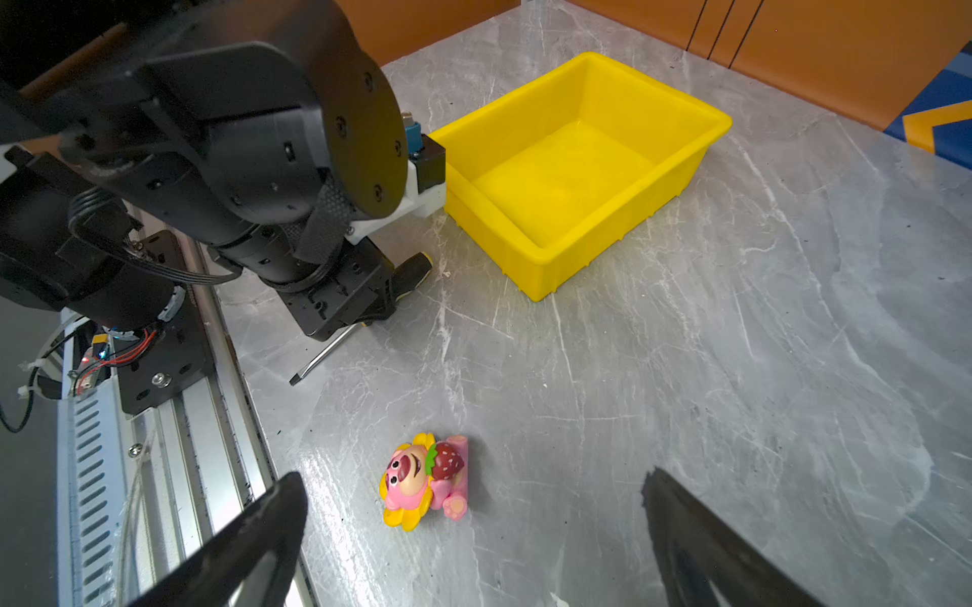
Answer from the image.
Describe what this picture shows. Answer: A black robot arm reaches over a grey marbled surface with a yellow bin, a screwdriver and a small pink toy with yellow petals on it.
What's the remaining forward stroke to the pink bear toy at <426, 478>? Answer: 8.2 centimeters
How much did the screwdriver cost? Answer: The photo can't show what the screwdriver cost.
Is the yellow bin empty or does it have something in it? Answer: It looks empty.
